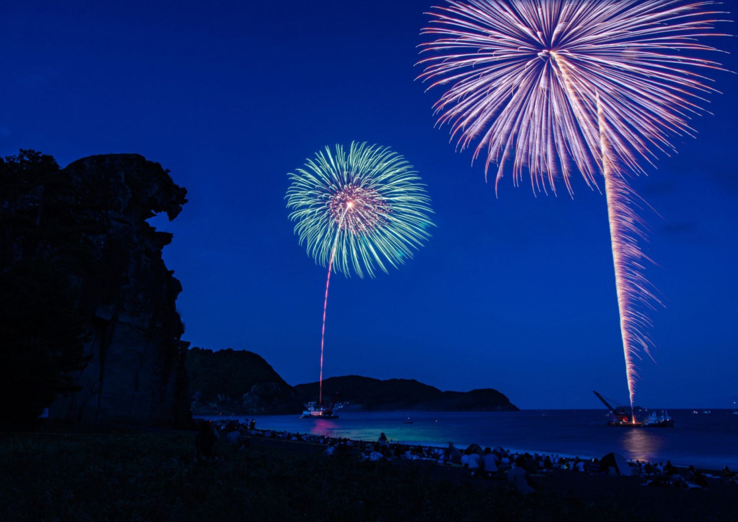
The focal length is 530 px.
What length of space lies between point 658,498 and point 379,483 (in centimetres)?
1342

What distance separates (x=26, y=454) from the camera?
15445mm

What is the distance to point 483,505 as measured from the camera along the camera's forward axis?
10.9 m

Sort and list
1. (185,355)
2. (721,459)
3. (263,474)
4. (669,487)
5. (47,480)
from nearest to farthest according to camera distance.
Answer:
(47,480) → (263,474) → (669,487) → (185,355) → (721,459)

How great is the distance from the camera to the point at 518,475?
18.5 metres

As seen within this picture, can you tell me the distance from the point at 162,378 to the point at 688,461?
5843 cm

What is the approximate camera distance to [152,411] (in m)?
43.7

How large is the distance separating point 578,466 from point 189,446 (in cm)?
2643

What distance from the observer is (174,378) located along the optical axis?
47125 mm

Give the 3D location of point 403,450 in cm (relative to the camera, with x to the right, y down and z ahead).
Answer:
(270, 1469, 4081)

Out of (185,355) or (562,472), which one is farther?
(185,355)

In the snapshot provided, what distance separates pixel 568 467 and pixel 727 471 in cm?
1215

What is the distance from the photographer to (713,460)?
63156mm

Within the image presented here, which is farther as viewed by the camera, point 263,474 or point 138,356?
point 138,356

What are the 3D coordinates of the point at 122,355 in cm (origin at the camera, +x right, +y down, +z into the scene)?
(-1950, 745, 4156)

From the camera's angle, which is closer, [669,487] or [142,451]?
[142,451]

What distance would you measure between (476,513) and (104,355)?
3817 cm

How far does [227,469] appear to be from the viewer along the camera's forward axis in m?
14.5

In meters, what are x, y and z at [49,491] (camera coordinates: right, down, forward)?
(-6.28, 4.53, 10.34)

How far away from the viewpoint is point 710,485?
92.4 ft

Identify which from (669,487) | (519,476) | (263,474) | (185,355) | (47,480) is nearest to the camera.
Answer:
(47,480)

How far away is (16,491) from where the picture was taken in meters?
10.4

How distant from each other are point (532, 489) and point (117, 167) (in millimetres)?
43189
